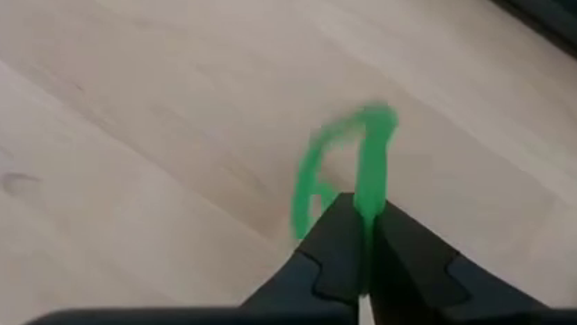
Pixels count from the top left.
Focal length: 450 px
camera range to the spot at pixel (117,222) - 21.0 cm
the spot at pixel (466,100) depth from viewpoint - 20.9 cm
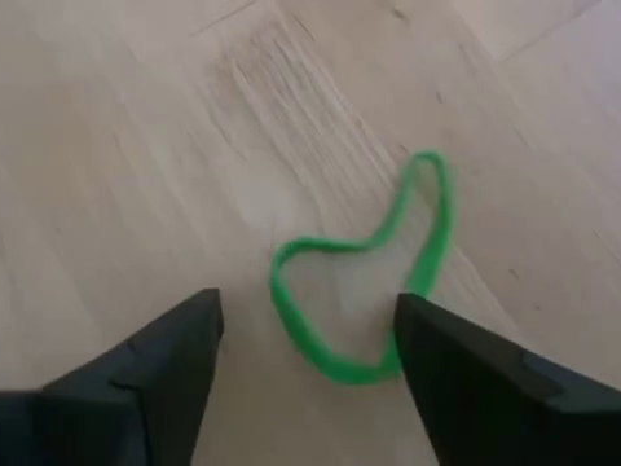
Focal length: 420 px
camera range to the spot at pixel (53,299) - 10.1 cm
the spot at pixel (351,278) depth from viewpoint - 11.3 cm
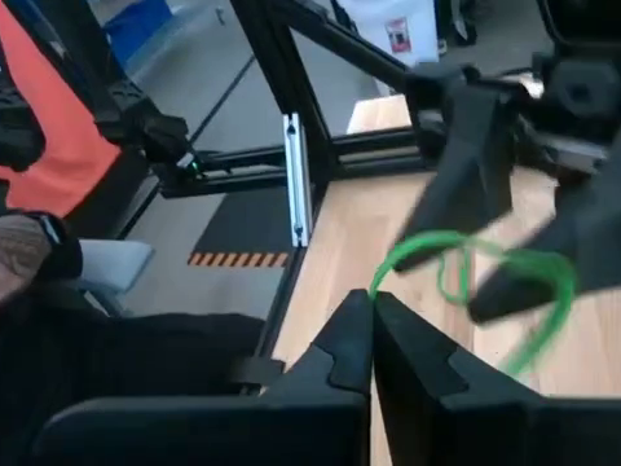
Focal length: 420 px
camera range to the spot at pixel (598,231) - 11.5 cm
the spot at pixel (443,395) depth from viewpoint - 5.8 cm
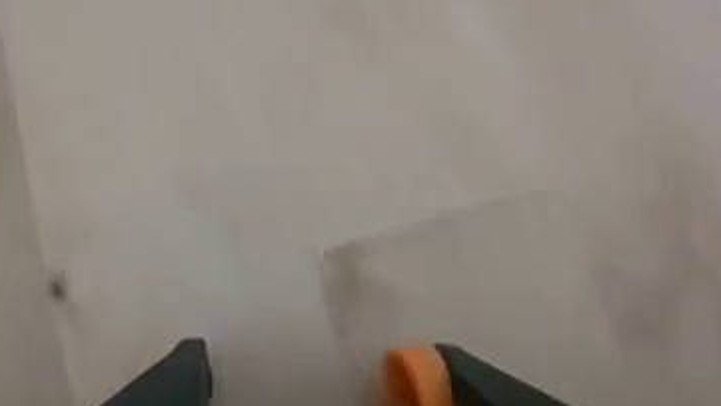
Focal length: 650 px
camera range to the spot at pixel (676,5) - 11.9 cm
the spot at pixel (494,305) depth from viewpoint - 10.1 cm
